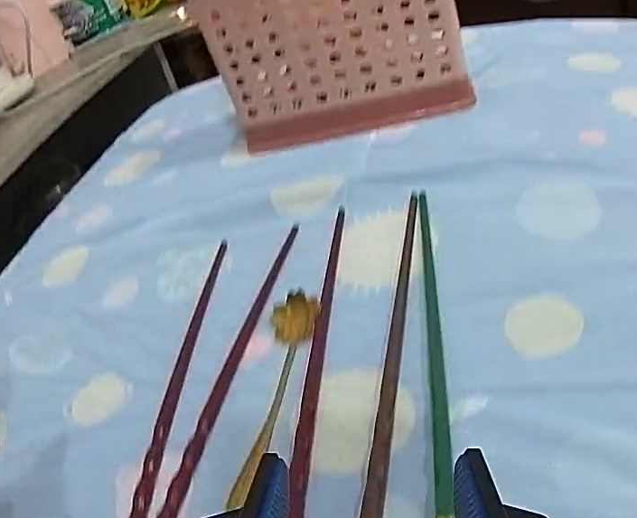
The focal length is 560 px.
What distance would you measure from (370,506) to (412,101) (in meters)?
0.305

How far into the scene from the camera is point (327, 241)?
32.1 cm

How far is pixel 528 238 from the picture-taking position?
0.887 feet

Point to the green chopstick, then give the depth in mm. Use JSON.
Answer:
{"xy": [437, 421], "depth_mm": 206}

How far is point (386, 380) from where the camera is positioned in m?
0.232

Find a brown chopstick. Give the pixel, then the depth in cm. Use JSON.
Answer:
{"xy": [386, 421], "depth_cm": 21.6}

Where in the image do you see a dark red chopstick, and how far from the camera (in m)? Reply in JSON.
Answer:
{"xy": [309, 421], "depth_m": 0.228}

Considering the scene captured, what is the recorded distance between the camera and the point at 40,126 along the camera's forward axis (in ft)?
1.769

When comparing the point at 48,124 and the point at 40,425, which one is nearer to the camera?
the point at 40,425

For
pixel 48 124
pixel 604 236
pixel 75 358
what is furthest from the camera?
pixel 48 124

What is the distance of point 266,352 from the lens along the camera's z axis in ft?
0.884

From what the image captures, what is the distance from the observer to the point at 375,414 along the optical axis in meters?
0.222

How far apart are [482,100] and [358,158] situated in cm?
11.1

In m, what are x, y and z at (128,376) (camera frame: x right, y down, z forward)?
(-0.104, 0.061, 0.288)

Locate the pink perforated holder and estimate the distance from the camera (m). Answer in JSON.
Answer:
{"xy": [336, 58], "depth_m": 0.391}

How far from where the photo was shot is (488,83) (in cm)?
42.6

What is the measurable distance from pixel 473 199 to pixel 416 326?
9.6cm

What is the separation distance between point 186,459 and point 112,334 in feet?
0.397

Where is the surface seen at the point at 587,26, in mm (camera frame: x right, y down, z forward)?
(264, -246, 490)

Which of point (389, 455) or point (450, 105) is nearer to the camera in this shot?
point (389, 455)

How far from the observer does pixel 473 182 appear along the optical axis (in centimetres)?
31.9
